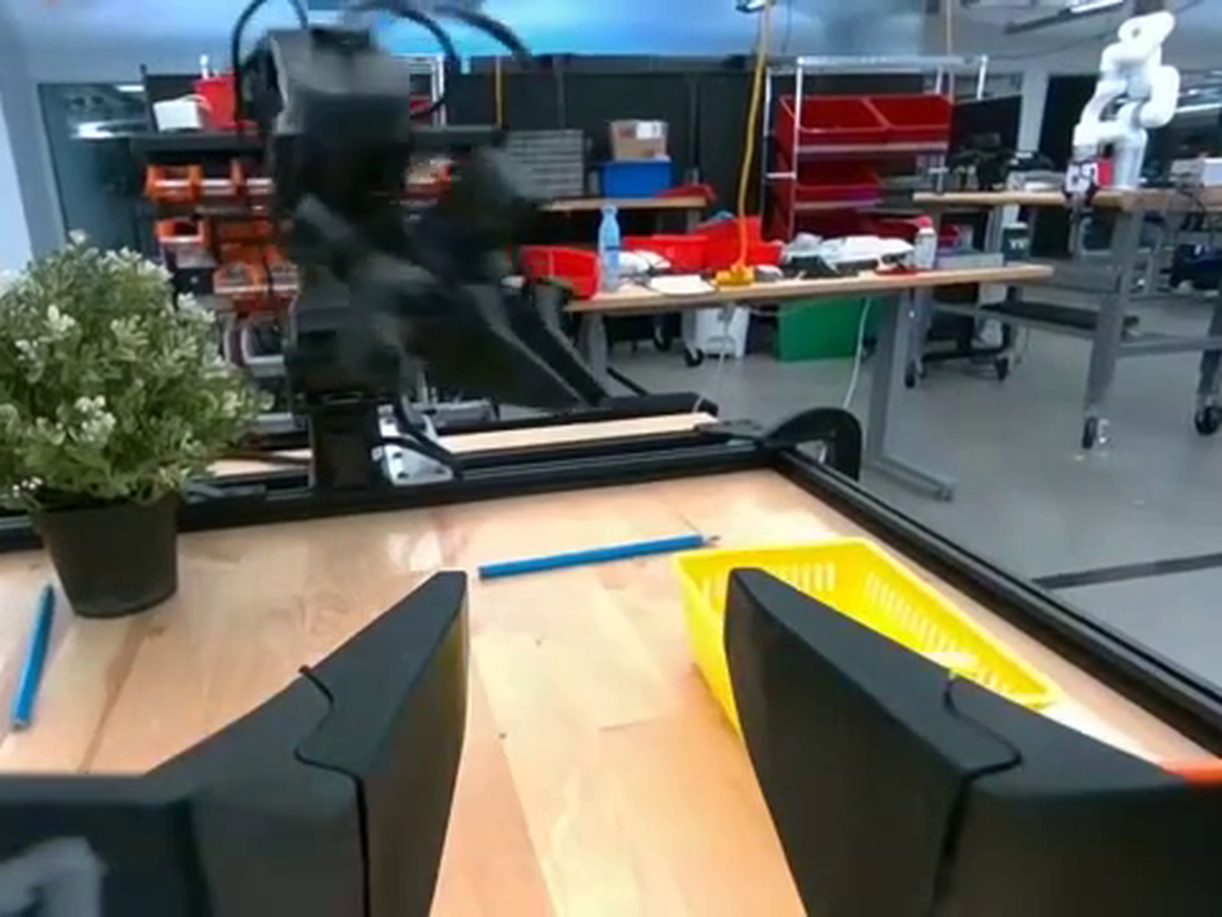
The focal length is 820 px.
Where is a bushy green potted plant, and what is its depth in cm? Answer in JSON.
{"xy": [80, 406], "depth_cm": 42.7}
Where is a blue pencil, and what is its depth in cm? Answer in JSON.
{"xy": [599, 551], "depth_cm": 56.9}
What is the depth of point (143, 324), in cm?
46.4
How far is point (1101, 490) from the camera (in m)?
2.860
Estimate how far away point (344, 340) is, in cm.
60.7
